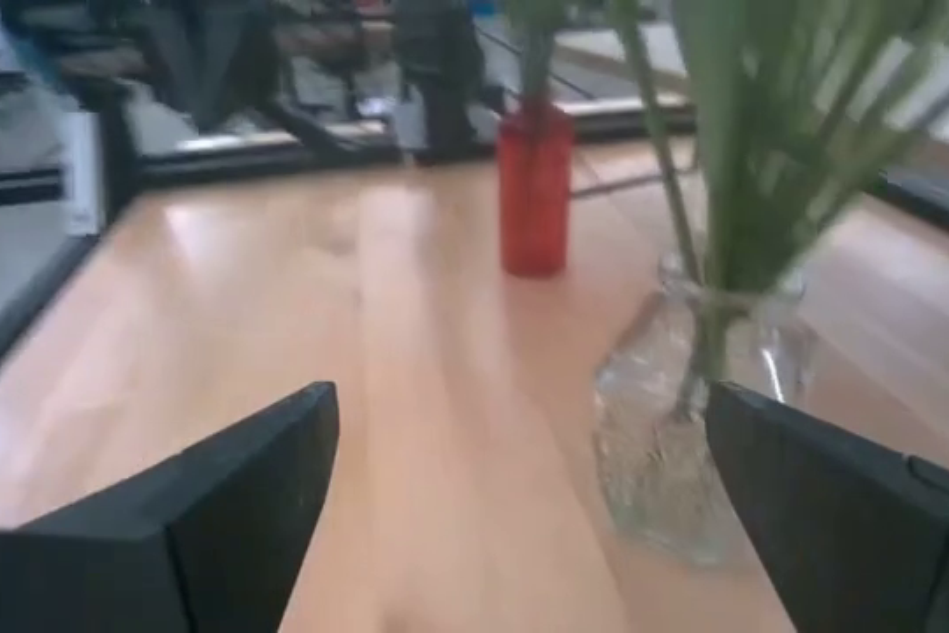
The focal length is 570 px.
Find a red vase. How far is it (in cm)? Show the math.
Position in the image: (536, 129)
Edge pixels: (536, 102), (536, 276)
Span in pixels = 276 - 102 = 174 px
True span ≈ 12.3 cm
Depth = focal length * true span / span in pixels = 570 * 12.3 / 174 = 40.3 cm
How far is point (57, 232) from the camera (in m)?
0.53
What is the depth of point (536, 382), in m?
0.33
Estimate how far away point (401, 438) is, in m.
0.30
